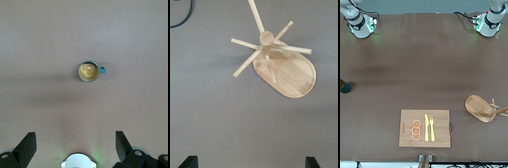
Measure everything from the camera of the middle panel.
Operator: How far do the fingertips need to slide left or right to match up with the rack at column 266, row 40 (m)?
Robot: right 0.016
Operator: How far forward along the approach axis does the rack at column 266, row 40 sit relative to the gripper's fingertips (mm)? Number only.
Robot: 150
